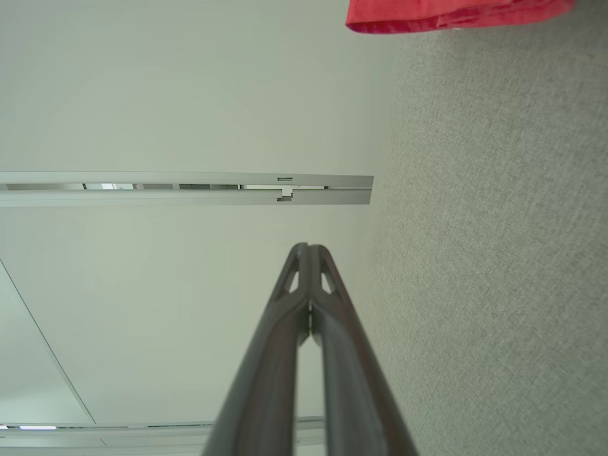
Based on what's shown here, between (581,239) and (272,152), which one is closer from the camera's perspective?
(581,239)

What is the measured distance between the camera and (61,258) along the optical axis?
63.2 centimetres

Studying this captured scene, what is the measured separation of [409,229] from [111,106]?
19.65 inches

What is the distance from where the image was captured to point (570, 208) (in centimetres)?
13.3

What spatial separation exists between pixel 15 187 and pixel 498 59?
748 millimetres

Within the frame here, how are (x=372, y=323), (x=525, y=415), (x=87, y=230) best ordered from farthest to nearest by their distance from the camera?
1. (x=87, y=230)
2. (x=372, y=323)
3. (x=525, y=415)

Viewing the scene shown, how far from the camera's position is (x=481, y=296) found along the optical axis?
19.1cm

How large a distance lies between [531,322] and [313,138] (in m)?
0.46

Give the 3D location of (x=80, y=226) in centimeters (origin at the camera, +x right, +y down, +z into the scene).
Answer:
(-43.6, -0.3, 59.7)

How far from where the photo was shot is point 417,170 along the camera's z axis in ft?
0.90

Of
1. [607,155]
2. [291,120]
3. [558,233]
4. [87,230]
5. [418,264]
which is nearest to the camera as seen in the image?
[607,155]

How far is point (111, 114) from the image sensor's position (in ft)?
1.64

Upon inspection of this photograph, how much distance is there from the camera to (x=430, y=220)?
9.81 inches

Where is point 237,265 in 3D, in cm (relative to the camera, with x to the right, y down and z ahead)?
(-14.3, 8.1, 67.4)

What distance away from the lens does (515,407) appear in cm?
16.6

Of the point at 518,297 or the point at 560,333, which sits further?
the point at 518,297

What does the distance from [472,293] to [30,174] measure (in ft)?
2.31

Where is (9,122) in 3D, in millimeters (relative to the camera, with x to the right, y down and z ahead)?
(-492, -177, 496)

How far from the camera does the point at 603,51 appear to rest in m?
0.12

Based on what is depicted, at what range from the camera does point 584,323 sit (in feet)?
0.42

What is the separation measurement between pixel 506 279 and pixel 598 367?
2.18 inches

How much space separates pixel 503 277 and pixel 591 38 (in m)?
0.12

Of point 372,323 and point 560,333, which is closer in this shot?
point 560,333
